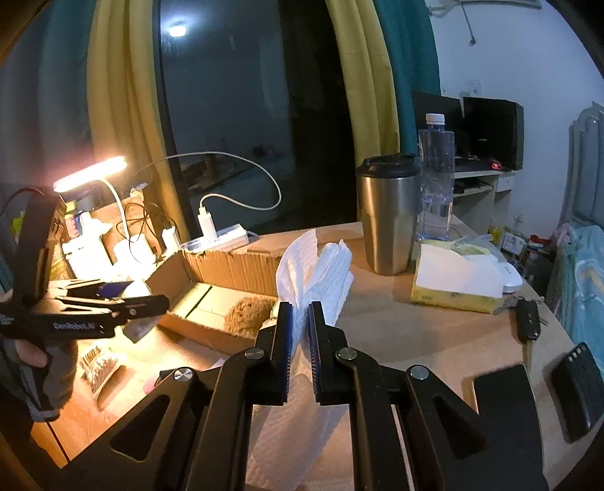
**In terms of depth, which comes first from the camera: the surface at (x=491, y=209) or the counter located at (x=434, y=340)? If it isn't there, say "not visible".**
The counter located at (x=434, y=340).

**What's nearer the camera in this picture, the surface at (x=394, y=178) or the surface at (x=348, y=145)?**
The surface at (x=394, y=178).

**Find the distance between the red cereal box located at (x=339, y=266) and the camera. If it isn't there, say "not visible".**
not visible

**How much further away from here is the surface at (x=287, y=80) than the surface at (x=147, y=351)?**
521 mm.

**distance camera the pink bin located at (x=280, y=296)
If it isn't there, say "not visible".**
not visible

